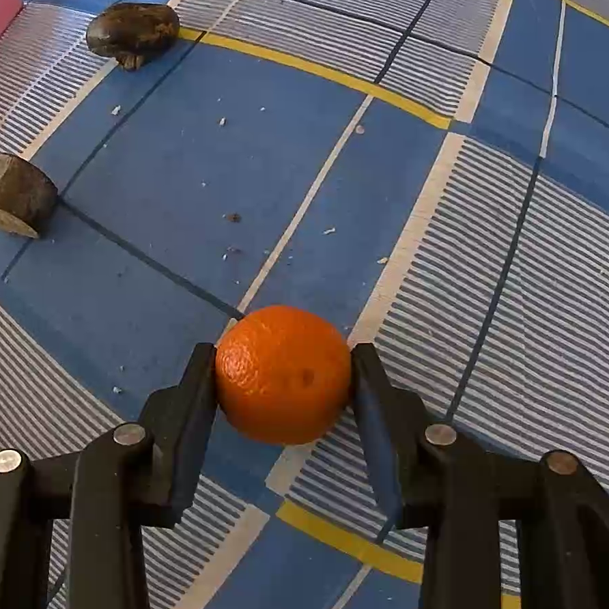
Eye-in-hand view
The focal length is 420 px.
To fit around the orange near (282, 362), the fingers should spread 0.035 m.
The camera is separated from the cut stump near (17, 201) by 0.139 m.
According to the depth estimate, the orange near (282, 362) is 0.101 m from the camera.
